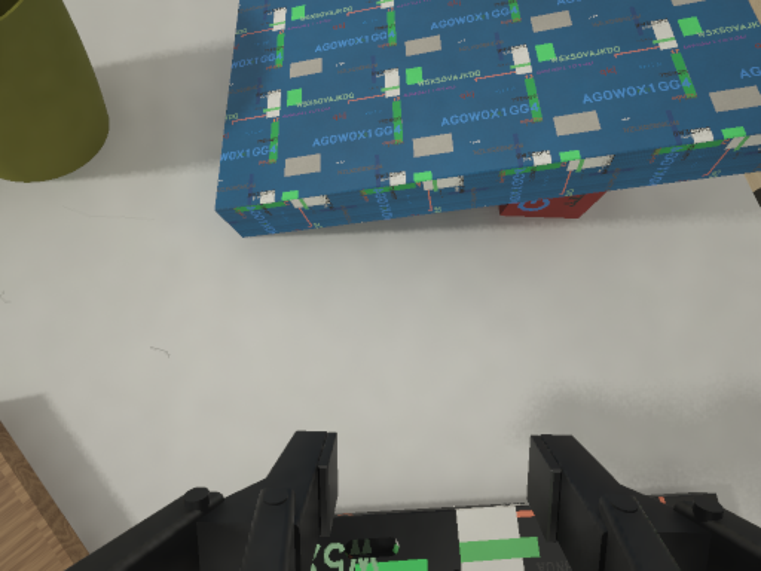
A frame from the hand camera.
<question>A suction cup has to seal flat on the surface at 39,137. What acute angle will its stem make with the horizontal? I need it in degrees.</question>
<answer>7</answer>
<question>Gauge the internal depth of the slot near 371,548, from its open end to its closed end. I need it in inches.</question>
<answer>0.3</answer>
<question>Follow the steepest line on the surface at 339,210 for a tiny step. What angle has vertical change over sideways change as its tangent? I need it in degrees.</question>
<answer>90</answer>
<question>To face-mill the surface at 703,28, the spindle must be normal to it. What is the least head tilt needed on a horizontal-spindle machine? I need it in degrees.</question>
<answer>72</answer>
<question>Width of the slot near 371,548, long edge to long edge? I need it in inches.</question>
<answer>0.2</answer>
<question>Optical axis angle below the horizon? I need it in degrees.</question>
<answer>67</answer>
